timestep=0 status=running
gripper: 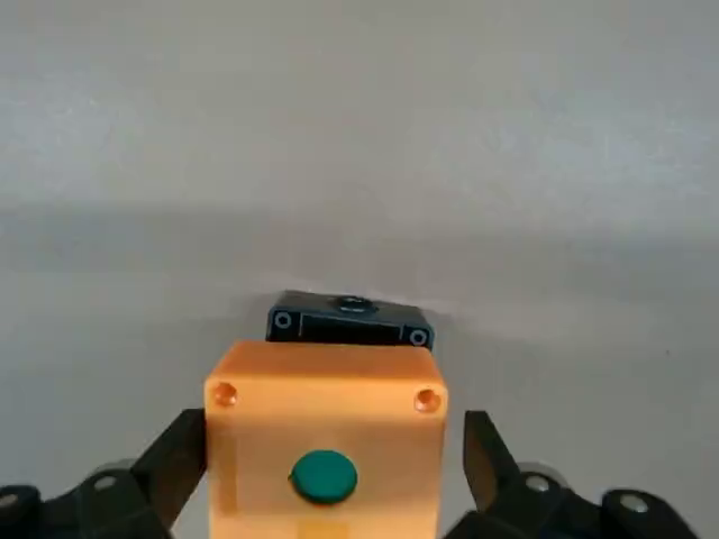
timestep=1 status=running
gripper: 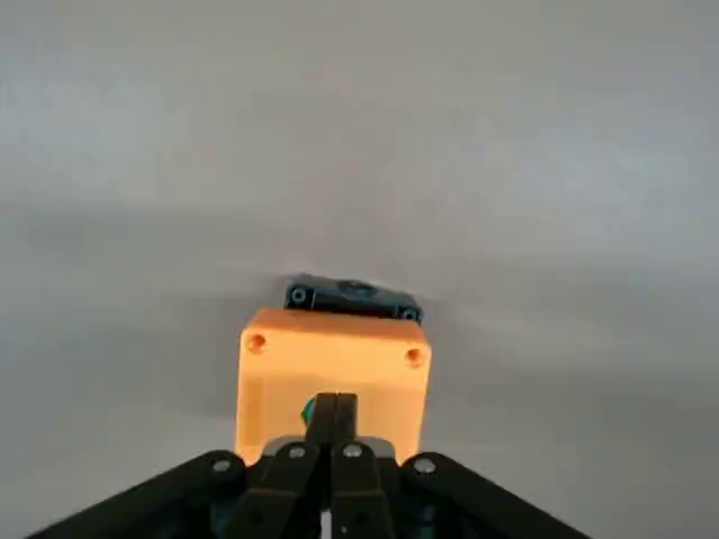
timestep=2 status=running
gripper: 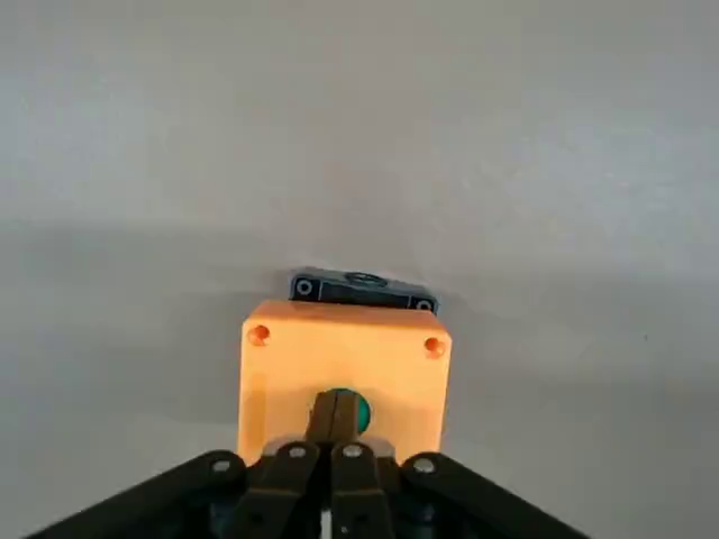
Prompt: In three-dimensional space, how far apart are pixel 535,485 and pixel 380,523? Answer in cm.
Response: 22.1

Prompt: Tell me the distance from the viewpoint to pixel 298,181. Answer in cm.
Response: 22.9

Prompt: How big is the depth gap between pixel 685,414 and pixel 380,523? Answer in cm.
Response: 17.6

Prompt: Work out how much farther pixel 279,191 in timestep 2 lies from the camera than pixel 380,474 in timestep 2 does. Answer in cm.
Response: 12.7

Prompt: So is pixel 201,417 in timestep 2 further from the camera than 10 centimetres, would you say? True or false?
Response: true

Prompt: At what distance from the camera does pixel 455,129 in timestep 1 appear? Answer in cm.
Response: 24.0

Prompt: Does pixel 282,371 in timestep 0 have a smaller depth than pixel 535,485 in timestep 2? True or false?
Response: true

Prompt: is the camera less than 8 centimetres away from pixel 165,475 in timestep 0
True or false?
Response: false

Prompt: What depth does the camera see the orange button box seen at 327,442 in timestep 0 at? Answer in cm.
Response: 13.4

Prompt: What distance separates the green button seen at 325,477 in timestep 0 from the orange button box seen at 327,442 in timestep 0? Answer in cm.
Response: 1.1

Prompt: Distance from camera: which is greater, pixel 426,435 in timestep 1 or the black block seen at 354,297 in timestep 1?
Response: pixel 426,435 in timestep 1

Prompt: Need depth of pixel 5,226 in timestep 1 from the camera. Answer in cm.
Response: 24.2

